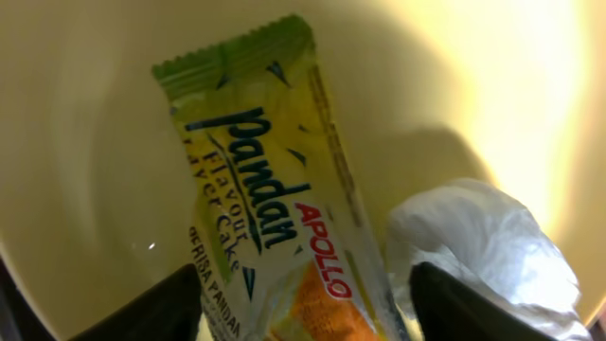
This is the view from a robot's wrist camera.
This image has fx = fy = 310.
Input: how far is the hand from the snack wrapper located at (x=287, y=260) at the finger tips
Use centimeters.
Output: 1.6 cm
